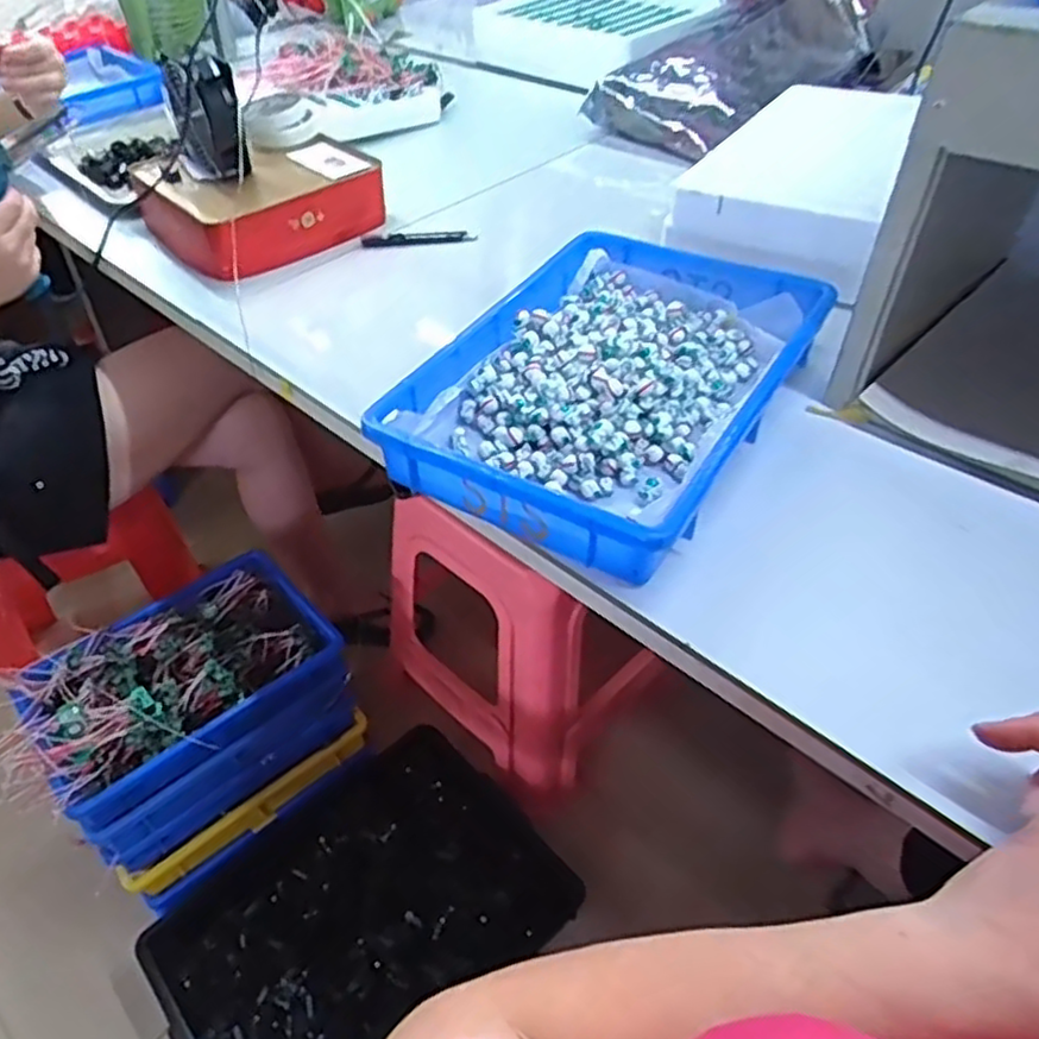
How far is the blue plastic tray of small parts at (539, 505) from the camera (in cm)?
66.1
